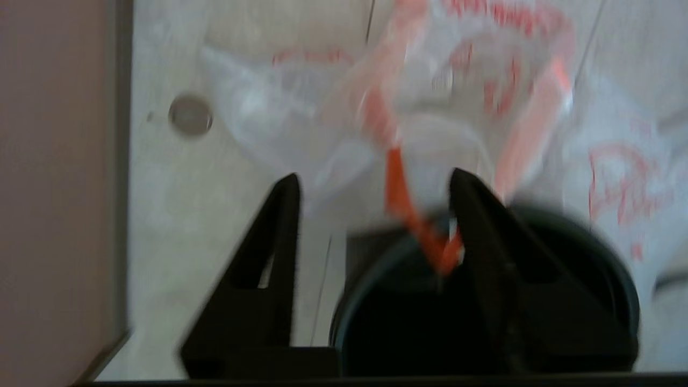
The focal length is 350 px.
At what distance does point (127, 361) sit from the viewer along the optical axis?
1.981 feet

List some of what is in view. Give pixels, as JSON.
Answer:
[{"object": "orange handle strip", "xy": [400, 199]}, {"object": "bin", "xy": [408, 322]}]

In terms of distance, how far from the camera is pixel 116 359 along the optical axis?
599 mm

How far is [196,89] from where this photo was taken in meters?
0.488

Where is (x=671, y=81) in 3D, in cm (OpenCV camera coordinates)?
(50.2, -17.6, 53.0)

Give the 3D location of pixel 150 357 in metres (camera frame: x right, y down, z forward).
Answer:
(-0.333, 0.277, 0.604)

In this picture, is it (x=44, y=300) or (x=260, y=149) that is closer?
(x=44, y=300)

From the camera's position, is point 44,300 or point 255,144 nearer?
point 44,300

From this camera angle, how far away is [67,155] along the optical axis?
1.285 feet

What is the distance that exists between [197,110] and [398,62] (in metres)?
0.291

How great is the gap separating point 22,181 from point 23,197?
1.6cm

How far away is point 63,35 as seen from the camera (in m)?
0.367

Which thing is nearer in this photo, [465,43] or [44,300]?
[44,300]

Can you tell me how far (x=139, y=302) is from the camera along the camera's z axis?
1.828 feet

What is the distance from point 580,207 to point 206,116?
558mm

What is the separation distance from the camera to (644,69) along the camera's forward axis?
523mm

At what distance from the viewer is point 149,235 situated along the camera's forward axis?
527mm

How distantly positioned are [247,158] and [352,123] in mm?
163
